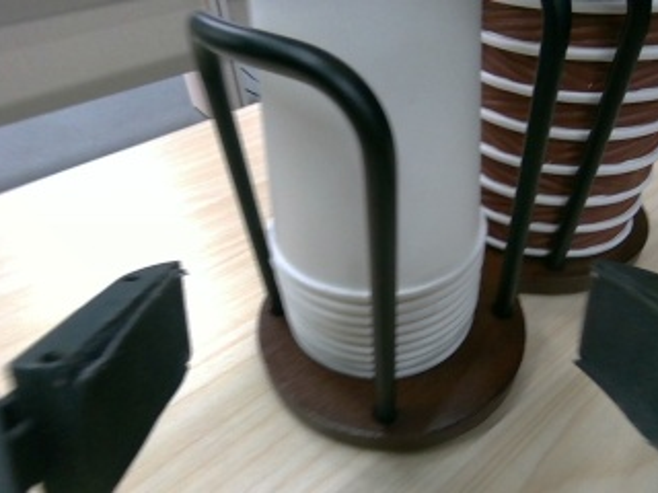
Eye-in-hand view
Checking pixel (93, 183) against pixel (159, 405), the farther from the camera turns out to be pixel (93, 183).
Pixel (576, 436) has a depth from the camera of 0.15 m.
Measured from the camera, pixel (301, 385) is 0.16 m away.
